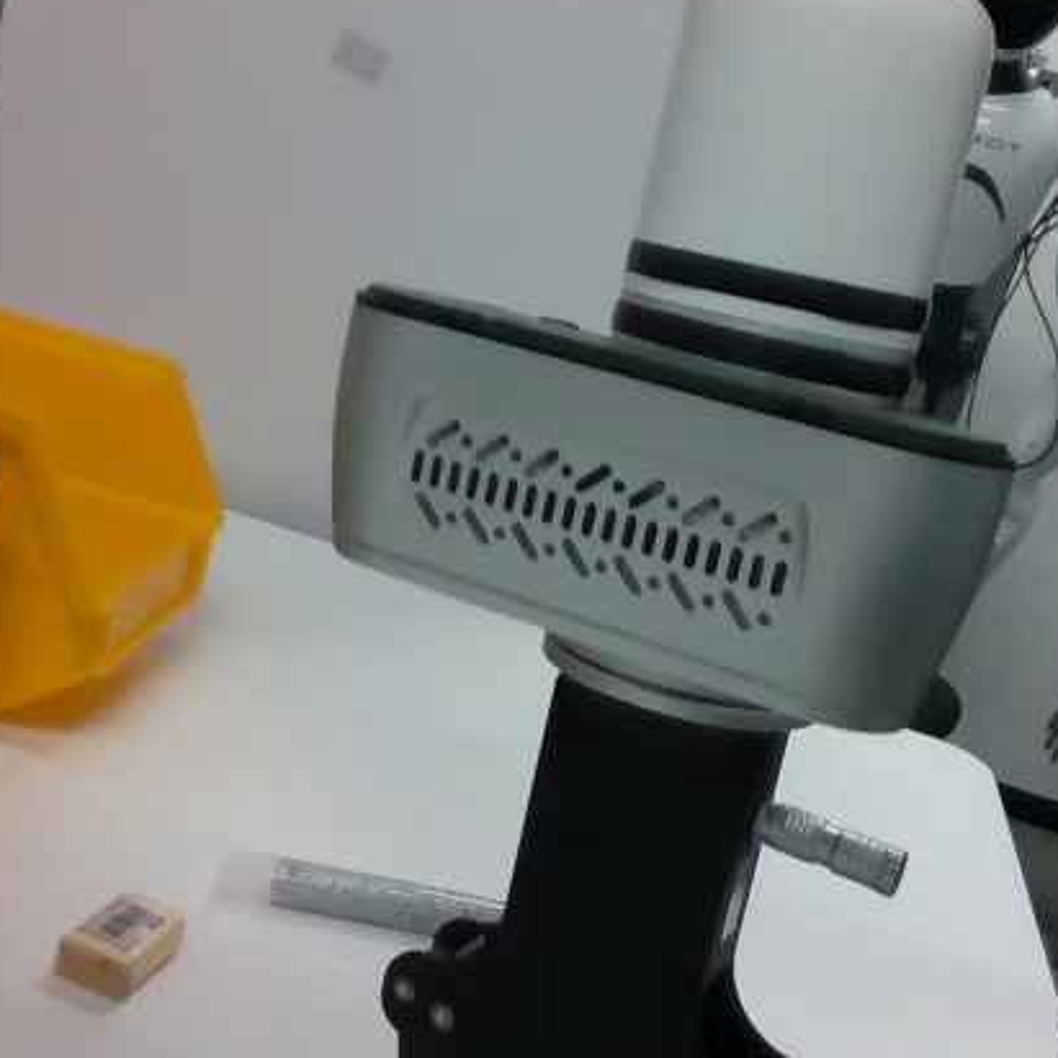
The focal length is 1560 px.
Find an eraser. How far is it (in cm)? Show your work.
Location: (124, 940)
Endpoints: (75, 984), (162, 907)
Span in the image = sqrt((162 - 75)**2 + (984 - 907)**2) = 116 px
Actual span ~ 3.2 cm
Depth = focal length * actual span / span in the image = 1560 * 3.2 / 116 = 43.0 cm
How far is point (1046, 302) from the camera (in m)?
2.568
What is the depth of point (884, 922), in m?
0.604
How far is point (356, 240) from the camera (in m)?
0.888
